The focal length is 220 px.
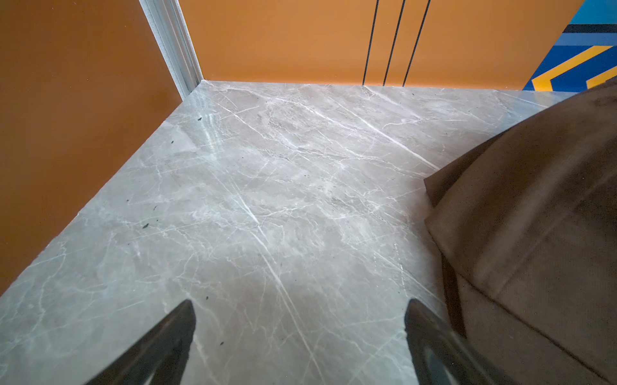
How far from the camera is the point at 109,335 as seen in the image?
0.15 metres

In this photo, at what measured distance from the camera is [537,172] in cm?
12.4

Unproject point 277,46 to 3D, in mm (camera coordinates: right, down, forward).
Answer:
(-42, -234, 380)

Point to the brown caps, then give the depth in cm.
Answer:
(534, 216), 12.2 cm

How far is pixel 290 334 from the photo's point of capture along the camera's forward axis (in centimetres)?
14.7

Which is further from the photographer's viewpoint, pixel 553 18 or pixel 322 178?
pixel 553 18

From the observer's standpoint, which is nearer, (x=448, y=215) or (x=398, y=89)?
(x=448, y=215)

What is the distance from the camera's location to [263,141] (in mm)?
285

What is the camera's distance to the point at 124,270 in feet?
0.59

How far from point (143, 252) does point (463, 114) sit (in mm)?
423

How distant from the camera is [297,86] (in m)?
0.38

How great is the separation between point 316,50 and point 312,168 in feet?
0.79

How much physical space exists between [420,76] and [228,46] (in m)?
0.35

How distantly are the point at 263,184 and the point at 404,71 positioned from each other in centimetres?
33.1

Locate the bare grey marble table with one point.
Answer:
[233, 199]

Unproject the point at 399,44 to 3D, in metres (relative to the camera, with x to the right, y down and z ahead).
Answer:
(0.161, -0.223, 0.356)

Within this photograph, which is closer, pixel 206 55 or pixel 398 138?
pixel 398 138

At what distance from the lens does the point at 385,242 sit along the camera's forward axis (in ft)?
0.62

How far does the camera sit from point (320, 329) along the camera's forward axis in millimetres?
149
